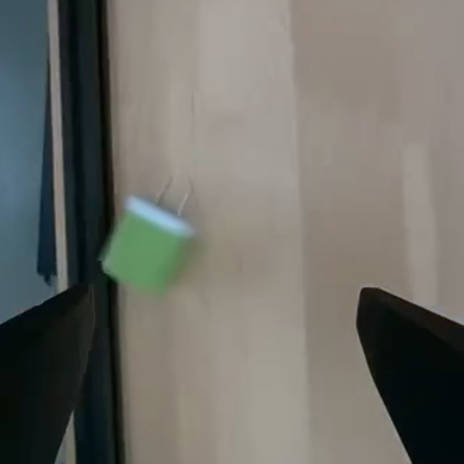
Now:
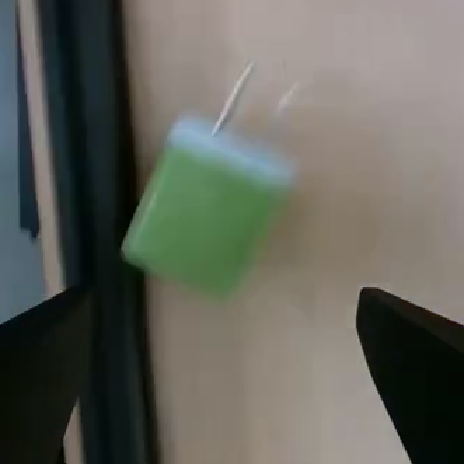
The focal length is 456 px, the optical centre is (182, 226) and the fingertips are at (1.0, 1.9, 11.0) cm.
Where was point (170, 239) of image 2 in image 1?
[128, 261]
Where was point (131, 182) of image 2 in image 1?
[107, 228]
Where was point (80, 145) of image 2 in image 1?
[78, 207]
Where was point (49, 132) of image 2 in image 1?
[62, 199]
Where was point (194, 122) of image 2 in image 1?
[141, 201]
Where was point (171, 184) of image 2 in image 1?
[128, 231]
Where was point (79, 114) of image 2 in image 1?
[81, 185]
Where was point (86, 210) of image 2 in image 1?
[79, 244]
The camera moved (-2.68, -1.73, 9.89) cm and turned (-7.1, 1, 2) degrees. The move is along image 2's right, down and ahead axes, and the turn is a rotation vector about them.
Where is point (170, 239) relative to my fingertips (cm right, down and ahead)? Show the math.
In image 1: (128, 261)
Lens distortion: small
Corrected for the turn = (128, 261) rotated by (7.1, -1, -2) degrees = (120, 206)
Parallax in x = 120 - 170 = -50 px
Pixels from centre = 120 - 182 = -62 px
Depth = (focal length · move right - pixels from centre · move ahead) / parallax = (456 · (-2.68) - (-62) · 9.89) / (-50) = (-1222.08 - (-613.18)) / (-50) = -608.9 / (-50) = 12.2 cm
Right of the camera = (x - centre x) · depth / focal length = (170 - 182) · 12.2 / 456 = -0.3 cm
Down from the camera = (y - centre y) · depth / focal length = (239 - 226) · 12.2 / 456 = 0.3 cm
From the fingertips = (right, down, depth) - fingertips = (-0.3, 0.3, 12.2) - (1.0, 1.9, 11.0) = (-1.3, -1.6, 1.2) cm
Is that point where the fingertips would close? no
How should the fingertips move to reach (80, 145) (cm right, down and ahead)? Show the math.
In image 1: (78, 207)
Lens distortion: small, but the parallax is too slight for a reliable depth
Depth by eye ≈ 13.2 cm
Right of the camera = (x - centre x) · depth / focal length = (80 - 182) · 13.2 / 456 = -3.0 cm
Down from the camera = (y - centre y) · depth / focal length = (145 - 226) · 13.2 / 456 = -2.3 cm
From the fingertips = (right, down, depth) - fingertips = (-3.0, -2.3, 13.2) - (1.0, 1.9, 11.0) = (-4.0, -4.2, 2.2) cm
Is that point where the fingertips would close? no
